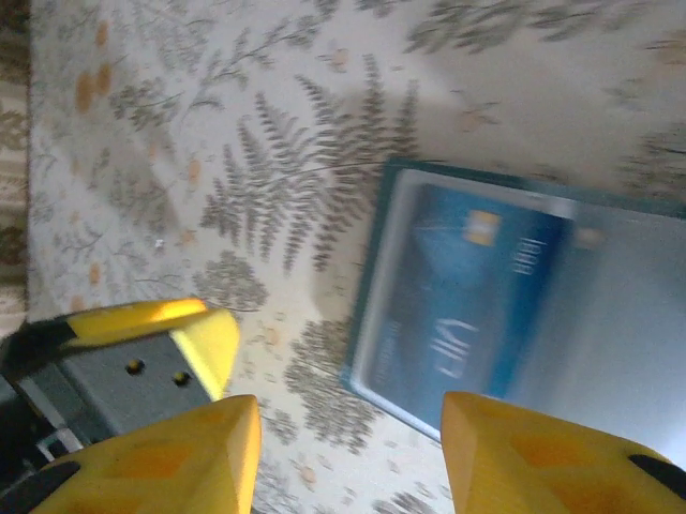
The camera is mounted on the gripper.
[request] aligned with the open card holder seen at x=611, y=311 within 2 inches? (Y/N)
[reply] N
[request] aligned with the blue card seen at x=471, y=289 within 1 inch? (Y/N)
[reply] N
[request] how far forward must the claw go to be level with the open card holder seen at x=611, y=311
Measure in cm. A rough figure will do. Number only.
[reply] 3
